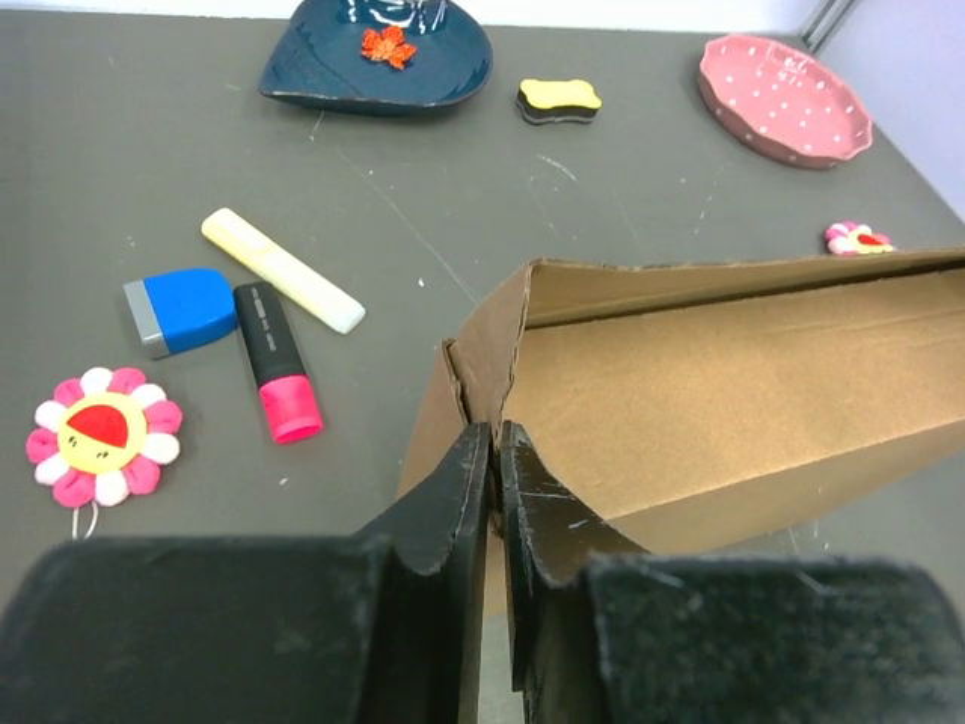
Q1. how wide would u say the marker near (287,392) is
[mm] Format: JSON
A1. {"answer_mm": 25}

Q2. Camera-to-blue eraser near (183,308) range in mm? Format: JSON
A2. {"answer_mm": 328}

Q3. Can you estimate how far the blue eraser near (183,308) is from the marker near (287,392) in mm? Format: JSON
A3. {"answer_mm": 77}

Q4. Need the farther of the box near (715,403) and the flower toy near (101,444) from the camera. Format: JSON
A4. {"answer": "flower toy"}

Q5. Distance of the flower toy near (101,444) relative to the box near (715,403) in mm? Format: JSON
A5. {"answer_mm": 279}

